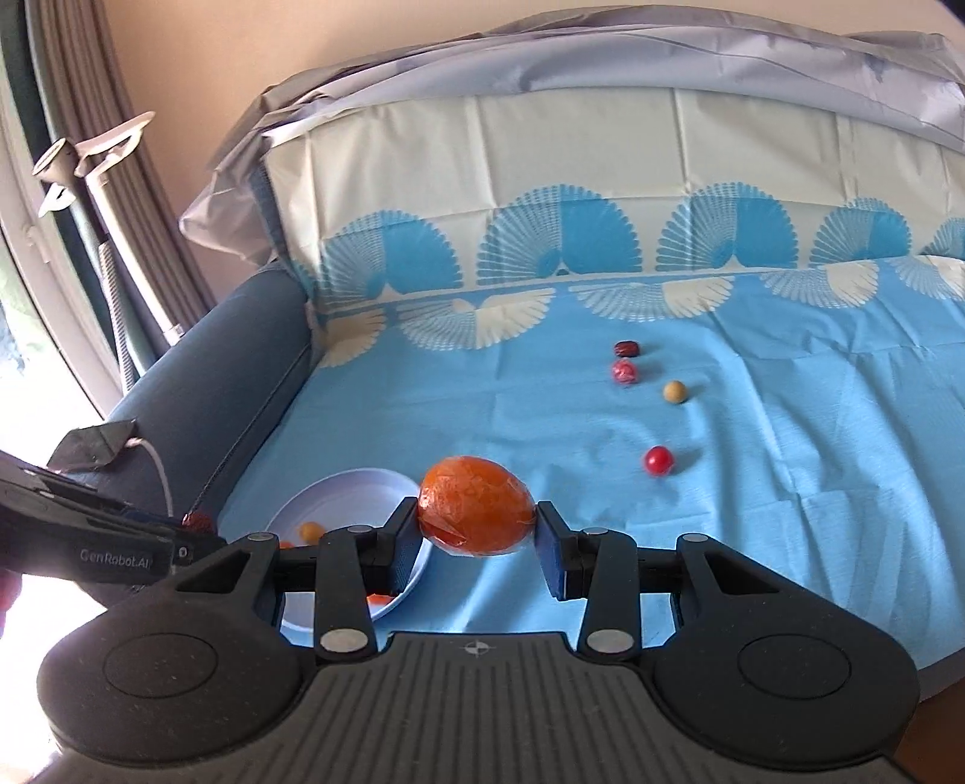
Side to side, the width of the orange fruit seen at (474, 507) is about 1.4 inches.
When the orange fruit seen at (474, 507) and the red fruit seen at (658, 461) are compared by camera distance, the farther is the red fruit.
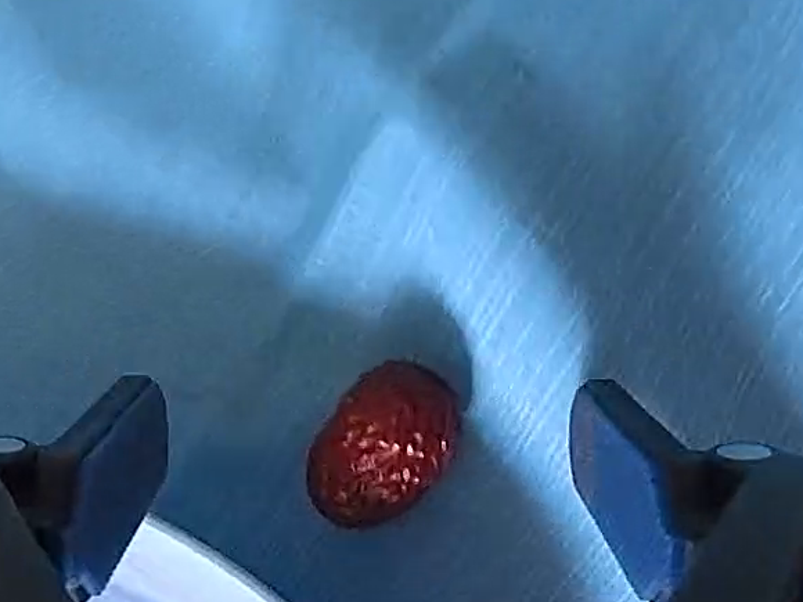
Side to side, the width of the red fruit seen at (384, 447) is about 0.8 inches.
